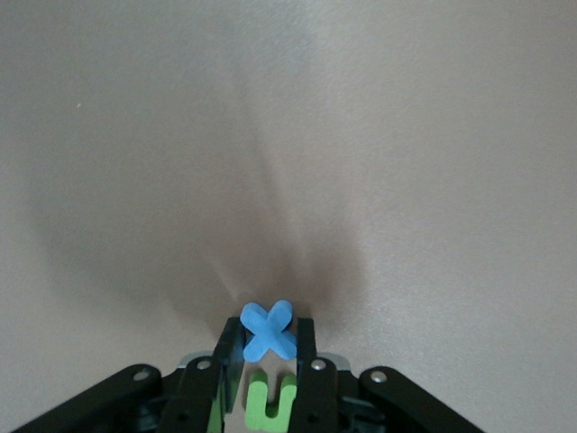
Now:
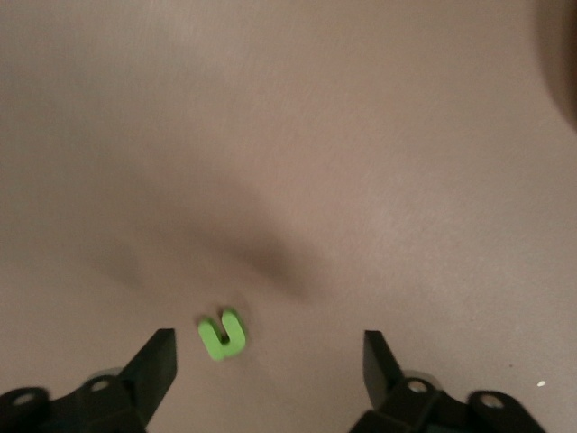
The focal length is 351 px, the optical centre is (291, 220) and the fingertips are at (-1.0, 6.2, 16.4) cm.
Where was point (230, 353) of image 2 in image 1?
[269, 431]
